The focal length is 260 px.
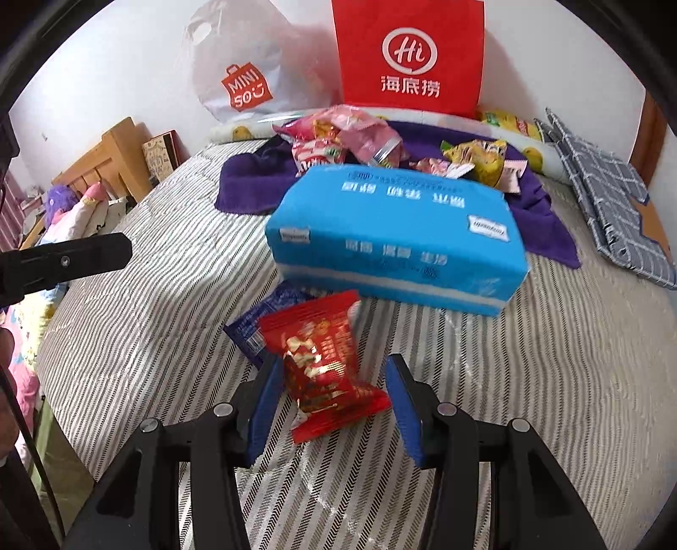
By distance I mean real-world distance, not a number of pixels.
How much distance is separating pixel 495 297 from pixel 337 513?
153 mm

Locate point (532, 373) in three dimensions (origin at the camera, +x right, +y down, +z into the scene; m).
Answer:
(0.131, 0.053, 0.129)

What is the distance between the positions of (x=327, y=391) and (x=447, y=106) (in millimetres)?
435

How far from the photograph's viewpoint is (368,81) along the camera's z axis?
31.8 cm

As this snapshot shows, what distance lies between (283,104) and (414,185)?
14.14 inches

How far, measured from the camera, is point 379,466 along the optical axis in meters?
0.114

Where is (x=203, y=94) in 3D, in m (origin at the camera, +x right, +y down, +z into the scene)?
(-0.266, -0.407, 0.361)

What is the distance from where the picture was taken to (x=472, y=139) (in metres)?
0.289

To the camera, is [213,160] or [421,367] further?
[213,160]

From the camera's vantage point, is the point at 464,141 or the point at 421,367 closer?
the point at 421,367

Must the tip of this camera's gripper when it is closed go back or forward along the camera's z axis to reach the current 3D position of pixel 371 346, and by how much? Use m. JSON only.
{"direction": "forward", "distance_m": 0.026}

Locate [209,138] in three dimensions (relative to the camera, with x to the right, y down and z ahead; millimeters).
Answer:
(-249, -310, 409)

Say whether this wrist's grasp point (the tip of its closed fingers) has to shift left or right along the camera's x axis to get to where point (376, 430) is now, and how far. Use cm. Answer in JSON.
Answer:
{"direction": "right", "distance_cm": 2.2}

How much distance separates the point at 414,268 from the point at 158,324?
19.9 cm

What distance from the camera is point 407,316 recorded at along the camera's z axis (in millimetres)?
167

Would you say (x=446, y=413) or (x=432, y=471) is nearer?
(x=446, y=413)

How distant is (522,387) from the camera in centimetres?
12.6

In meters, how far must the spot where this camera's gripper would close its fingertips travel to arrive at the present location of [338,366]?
0.010

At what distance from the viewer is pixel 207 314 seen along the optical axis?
0.590 feet

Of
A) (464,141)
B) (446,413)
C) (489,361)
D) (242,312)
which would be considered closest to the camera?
(446,413)

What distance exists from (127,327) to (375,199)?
0.767 feet

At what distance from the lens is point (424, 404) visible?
3.08 inches

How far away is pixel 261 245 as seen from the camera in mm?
221

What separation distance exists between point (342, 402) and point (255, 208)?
20.3cm

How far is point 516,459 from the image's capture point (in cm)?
4.6

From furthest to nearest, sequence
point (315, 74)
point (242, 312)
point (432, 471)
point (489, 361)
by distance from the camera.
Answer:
point (315, 74), point (242, 312), point (489, 361), point (432, 471)

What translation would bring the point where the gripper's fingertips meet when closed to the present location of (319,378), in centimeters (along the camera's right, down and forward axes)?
(-0.8, 0.3, -1.0)
